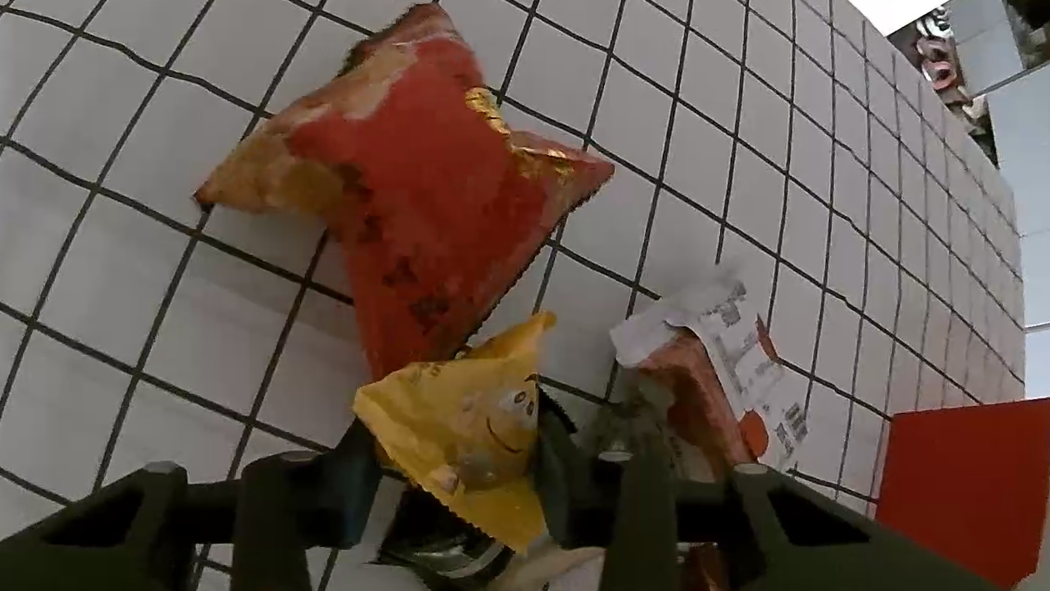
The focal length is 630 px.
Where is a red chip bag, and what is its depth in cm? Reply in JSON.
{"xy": [442, 202], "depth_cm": 14.6}
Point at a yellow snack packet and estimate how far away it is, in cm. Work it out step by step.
Location: (455, 423)
Endpoints: (363, 422), (537, 431)
Apparent size = √((537 - 363)² + (431 - 422)²) = 174 px
Real size ≈ 3.8 cm
Distance = focal length · real size / apparent size = 630 · 3.8 / 174 = 13.8 cm
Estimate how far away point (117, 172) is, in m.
0.17
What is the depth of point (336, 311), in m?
0.19
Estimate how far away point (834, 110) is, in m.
0.30
